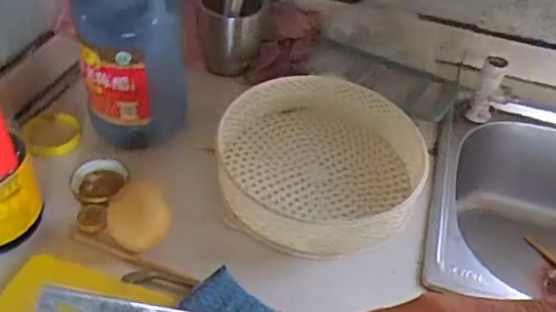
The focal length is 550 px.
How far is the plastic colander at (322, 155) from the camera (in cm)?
65.3
